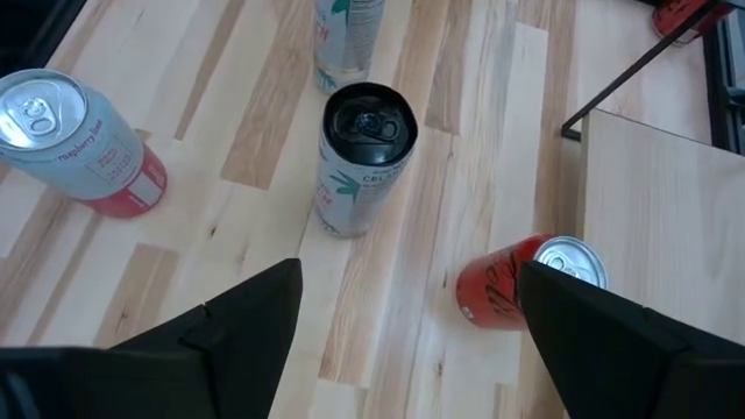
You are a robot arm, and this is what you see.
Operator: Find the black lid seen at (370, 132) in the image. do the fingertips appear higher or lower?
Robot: Lower
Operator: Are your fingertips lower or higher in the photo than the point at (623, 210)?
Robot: Lower
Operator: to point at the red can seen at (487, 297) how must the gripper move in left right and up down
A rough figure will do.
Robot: Right 0.07 m, then down 0.11 m
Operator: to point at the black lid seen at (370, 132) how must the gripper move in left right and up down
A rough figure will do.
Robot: Left 0.01 m, then up 0.02 m
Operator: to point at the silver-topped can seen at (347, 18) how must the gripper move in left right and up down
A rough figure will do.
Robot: Left 0.03 m, then up 0.09 m
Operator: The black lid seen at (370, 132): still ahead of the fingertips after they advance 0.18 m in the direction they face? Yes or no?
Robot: No
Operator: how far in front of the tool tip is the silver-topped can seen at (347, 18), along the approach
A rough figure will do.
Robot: 0.23 m
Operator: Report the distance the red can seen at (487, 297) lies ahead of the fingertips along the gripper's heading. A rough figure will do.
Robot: 0.15 m
